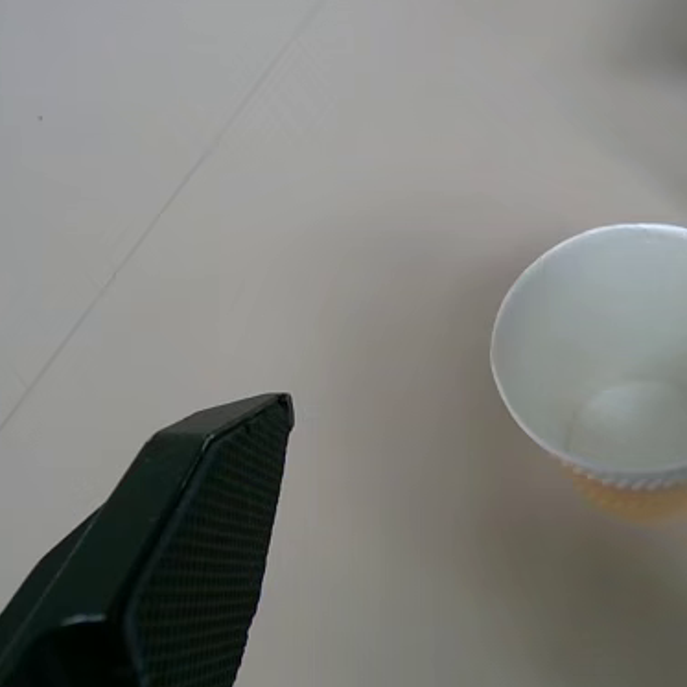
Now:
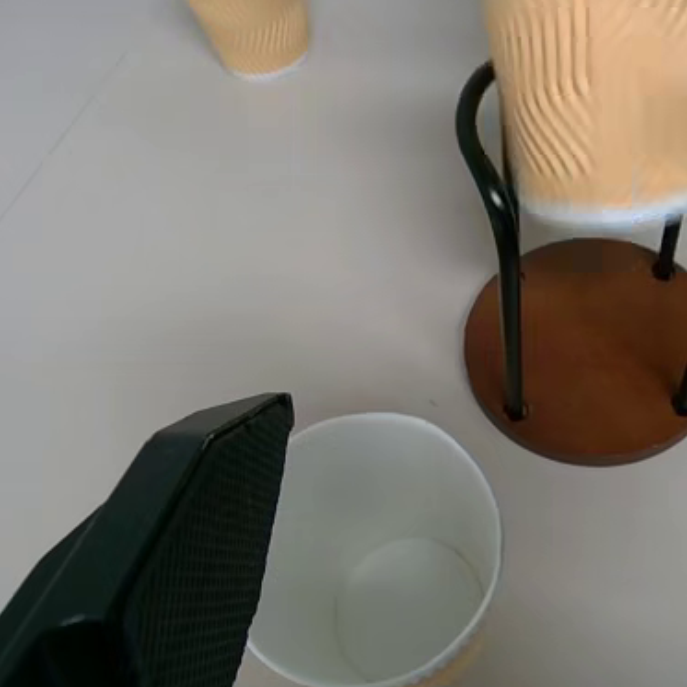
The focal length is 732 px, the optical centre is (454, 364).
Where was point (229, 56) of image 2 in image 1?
out of view
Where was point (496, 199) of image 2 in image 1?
moved
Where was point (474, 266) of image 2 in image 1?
out of view
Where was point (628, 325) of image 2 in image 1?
out of view
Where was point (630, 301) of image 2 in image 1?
out of view
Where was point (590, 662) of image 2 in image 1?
out of view
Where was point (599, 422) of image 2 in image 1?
out of view
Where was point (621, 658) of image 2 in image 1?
out of view
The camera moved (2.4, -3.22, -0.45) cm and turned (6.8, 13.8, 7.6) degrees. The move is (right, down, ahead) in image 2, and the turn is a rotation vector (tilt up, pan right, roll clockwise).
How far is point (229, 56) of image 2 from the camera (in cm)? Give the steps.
Match in image 1: out of view, so can't triangulate
Estimated depth ≈ 40.7 cm
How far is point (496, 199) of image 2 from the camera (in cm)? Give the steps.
Match in image 1: it moved, so can't triangulate
Estimated depth ≈ 19.7 cm
